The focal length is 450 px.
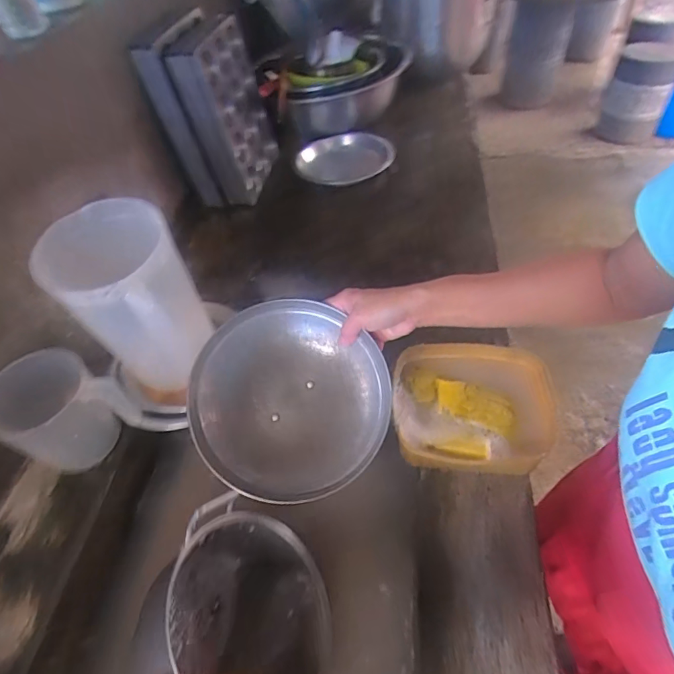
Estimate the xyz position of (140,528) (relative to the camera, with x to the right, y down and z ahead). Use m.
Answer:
(-0.301, 0.294, 0.693)

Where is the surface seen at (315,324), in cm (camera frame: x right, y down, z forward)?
(-2.4, -1.4, 51.7)

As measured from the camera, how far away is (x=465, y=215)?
0.93 m

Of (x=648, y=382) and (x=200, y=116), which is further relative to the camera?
(x=200, y=116)

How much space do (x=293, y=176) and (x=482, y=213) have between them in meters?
0.41

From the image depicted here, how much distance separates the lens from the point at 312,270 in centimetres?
86.4

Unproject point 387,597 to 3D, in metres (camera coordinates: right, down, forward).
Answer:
(0.065, 0.337, 0.585)

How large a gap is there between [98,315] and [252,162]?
0.64 metres

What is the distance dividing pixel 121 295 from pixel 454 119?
1161mm

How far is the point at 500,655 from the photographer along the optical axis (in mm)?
465

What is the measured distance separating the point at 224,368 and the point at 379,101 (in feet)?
2.92

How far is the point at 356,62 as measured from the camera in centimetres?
121.6

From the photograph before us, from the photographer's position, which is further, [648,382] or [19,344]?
[19,344]

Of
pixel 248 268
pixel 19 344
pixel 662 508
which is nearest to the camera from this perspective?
pixel 662 508

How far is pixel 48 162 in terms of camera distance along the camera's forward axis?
73.9 cm

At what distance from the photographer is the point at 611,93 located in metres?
2.29

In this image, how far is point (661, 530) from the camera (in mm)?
261

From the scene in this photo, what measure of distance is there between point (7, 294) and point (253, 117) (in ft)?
2.14

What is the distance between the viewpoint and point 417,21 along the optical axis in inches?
46.80

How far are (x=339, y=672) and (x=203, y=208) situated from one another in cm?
86.3

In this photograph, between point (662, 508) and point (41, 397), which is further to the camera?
point (41, 397)

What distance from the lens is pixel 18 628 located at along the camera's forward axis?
0.51 meters

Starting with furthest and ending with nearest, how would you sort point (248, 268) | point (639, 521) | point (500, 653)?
point (248, 268) > point (500, 653) > point (639, 521)
